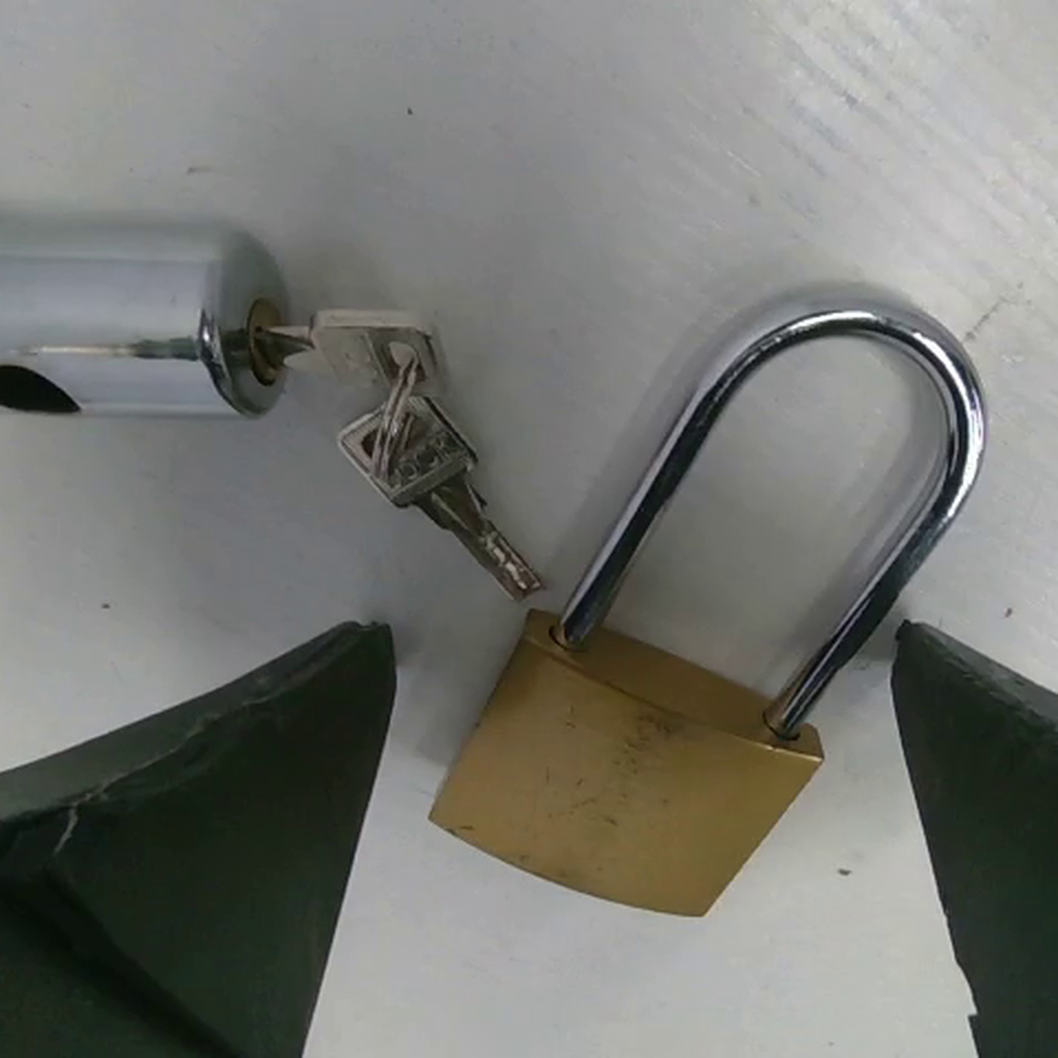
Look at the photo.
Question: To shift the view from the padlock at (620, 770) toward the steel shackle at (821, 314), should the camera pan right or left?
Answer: right

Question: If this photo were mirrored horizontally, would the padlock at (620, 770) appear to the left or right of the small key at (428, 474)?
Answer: left

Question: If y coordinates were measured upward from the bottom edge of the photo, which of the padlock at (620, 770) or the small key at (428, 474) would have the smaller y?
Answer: the padlock

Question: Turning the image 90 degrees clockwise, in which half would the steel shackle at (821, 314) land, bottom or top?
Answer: bottom

